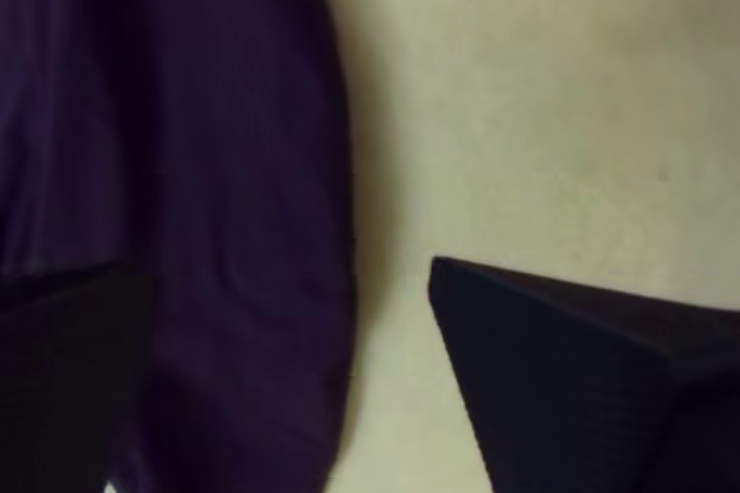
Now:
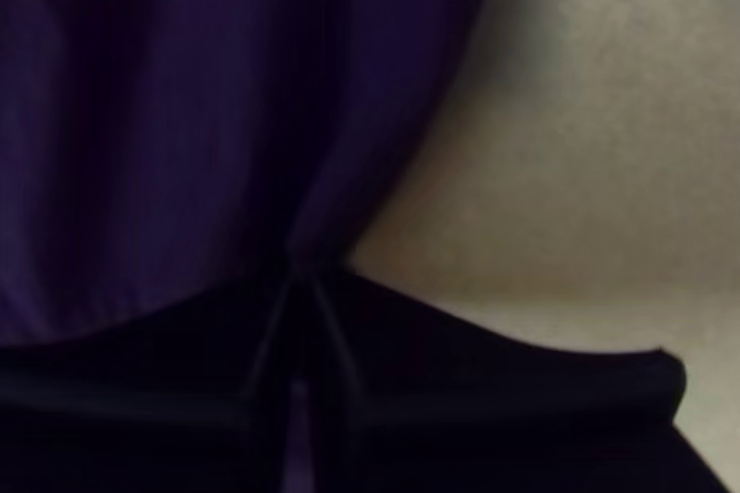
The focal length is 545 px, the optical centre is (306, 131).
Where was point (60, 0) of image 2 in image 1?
[108, 119]
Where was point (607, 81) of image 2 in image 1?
[378, 102]
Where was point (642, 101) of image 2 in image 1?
[398, 107]
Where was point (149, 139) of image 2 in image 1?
[171, 186]
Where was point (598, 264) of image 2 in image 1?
[403, 196]
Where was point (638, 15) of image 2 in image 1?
[384, 66]
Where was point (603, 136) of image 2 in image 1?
[383, 130]
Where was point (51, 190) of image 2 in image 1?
[118, 231]
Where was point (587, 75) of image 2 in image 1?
[367, 102]
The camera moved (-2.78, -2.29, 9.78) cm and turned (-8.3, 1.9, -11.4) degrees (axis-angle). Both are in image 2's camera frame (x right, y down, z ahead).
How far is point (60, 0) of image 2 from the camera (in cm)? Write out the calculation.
Same point in image 1: (108, 119)
Lens distortion: too large to triangulate
Depth by eye ≈ 12.0 cm
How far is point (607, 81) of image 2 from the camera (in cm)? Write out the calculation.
Same point in image 1: (378, 102)
Lens distortion: too large to triangulate
Depth by eye ≈ 8.0 cm
